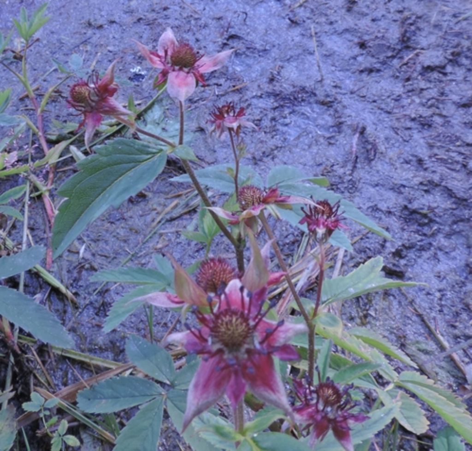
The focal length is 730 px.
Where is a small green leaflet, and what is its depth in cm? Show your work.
Position in the image: (103, 185)
Edge pixels: (52, 232), (148, 144)
Apparent size = √((148 − 52)² + (232 − 144)²) = 130 px
True size ≈ 3.9 cm
Depth = focal length × true size ÷ apparent size = 730 × 3.9 ÷ 130 = 21.9 cm
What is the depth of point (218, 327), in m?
0.179
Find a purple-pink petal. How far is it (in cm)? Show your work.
Position in the image: (205, 387)
Edge pixels: (182, 430), (222, 359)
Apparent size = √((222 − 182)² + (430 − 359)²) = 81 px
True size ≈ 1.9 cm
Depth = focal length × true size ÷ apparent size = 730 × 1.9 ÷ 81 = 17.1 cm
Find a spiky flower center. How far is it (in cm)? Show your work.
Position in the image: (231, 329)
Edge pixels: (221, 311), (241, 348)
Apparent size = √((241 − 221)² + (348 − 311)²) = 42 px
True size ≈ 1.0 cm
Depth = focal length × true size ÷ apparent size = 730 × 1.0 ÷ 42 = 17.4 cm
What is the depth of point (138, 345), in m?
0.229
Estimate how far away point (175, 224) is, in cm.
33.0
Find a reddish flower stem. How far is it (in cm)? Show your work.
Position in the image: (208, 202)
Edge pixels: (179, 102), (242, 272)
Apparent size = √((242 − 179)² + (272 − 102)²) = 181 px
True size ≈ 5.9 cm
Depth = focal length × true size ÷ apparent size = 730 × 5.9 ÷ 181 = 23.8 cm
